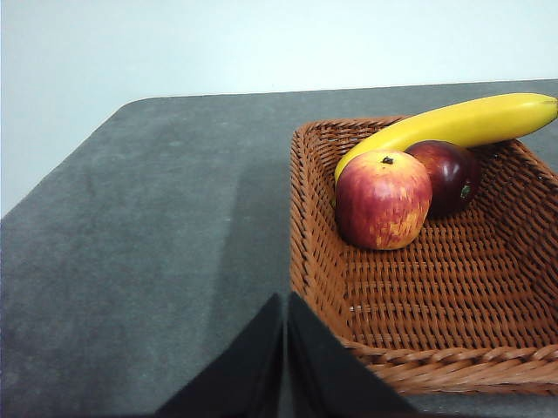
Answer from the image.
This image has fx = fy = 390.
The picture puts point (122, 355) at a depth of 25.1 cm.
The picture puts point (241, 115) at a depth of 62.7 cm.
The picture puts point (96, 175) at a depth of 46.3 cm.
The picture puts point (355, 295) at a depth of 27.3 cm.
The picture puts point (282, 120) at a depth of 59.3 cm.
